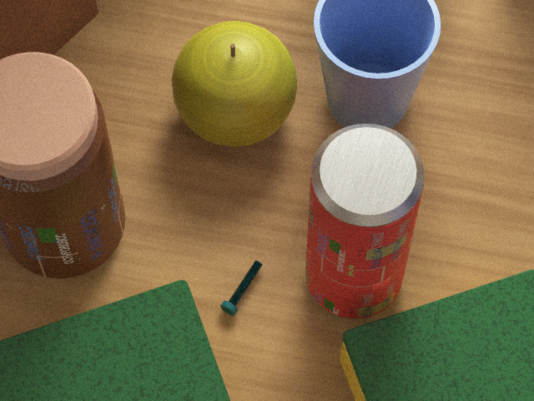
[INFO] depth of the jar at <55, 169> (cm): 71
[INFO] estimated depth of pixel <394, 68> (cm): 87
[INFO] the can at <361, 219> depth (cm): 70
[INFO] camera depth of pixel <264, 248> (cm): 83
[INFO] d(the bolt at <240, 290>, pixel <336, 296>) (cm): 6
[INFO] the can at <361, 219> ↔ the cup at <375, 50> distance (cm): 19
[INFO] sensor-to-bolt at <240, 290> distance (cm): 82
[INFO] measured depth of the cup at <375, 50> (cm): 87
